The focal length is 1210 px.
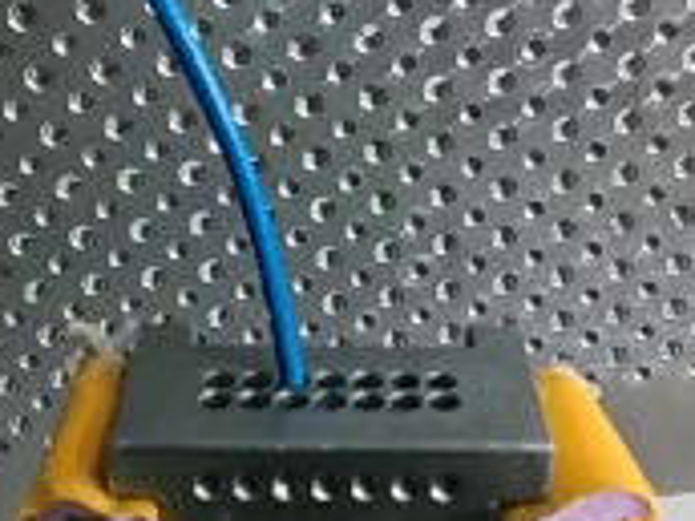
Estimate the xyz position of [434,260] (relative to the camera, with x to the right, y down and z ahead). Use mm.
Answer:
(30, 0, 416)

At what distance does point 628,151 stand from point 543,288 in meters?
0.060

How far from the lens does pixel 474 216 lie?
0.406 meters

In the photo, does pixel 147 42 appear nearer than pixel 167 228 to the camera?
Yes

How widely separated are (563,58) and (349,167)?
2.96 inches

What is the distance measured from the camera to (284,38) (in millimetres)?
361

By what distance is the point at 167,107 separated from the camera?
1.222 feet

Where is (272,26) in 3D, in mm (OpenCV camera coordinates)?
(-22, -70, 359)

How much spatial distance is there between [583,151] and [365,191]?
0.072 metres

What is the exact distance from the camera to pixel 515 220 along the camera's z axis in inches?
16.08

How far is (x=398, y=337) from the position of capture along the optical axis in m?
0.437

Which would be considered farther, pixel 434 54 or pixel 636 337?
pixel 636 337

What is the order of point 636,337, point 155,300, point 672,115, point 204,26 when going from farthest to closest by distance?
point 636,337 → point 155,300 → point 672,115 → point 204,26

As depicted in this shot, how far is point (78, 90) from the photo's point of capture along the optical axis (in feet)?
1.202

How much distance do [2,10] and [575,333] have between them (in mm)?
227

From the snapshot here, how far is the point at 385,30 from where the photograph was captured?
0.362m

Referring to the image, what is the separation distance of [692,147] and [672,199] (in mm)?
21

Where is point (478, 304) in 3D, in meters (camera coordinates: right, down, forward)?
(0.046, 0.016, 0.429)

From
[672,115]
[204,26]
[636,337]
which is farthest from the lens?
[636,337]

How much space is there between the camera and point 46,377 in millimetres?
433

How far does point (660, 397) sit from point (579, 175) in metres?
0.110

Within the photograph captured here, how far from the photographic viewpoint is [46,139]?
14.79 inches

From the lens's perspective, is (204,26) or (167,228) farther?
(167,228)
